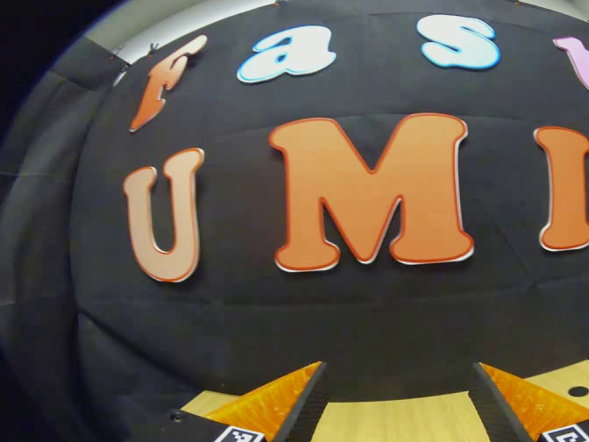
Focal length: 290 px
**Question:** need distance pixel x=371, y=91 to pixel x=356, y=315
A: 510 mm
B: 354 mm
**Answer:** A: 510 mm

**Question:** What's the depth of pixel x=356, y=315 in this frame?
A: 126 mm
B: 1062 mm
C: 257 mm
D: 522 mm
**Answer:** D: 522 mm

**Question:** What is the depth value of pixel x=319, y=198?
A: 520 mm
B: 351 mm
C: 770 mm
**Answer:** A: 520 mm

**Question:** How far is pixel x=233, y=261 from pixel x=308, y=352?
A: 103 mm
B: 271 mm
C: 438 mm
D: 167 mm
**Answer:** B: 271 mm

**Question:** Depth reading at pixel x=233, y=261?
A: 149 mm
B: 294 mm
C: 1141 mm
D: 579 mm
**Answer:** D: 579 mm

